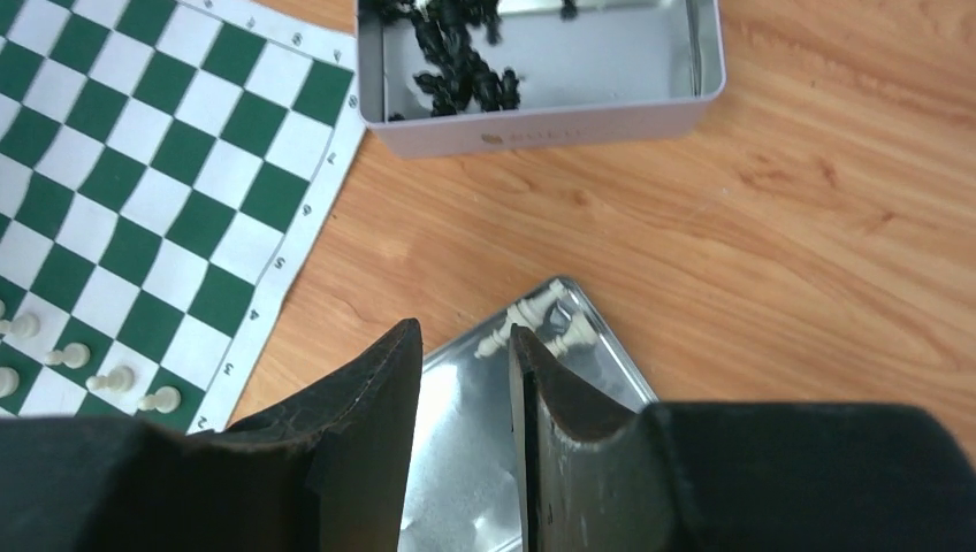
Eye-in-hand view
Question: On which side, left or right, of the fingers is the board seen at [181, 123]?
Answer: Left.

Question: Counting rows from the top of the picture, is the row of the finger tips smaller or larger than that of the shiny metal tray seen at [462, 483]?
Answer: Smaller.

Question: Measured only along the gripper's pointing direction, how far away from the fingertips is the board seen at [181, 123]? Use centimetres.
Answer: 20.5 centimetres.

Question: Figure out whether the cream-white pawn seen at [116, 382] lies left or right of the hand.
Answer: Left.

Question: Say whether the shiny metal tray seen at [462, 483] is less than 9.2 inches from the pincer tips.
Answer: Yep.

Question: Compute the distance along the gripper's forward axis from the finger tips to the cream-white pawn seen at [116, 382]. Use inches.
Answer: 2.4 inches.

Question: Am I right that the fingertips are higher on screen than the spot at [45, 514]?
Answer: Yep.

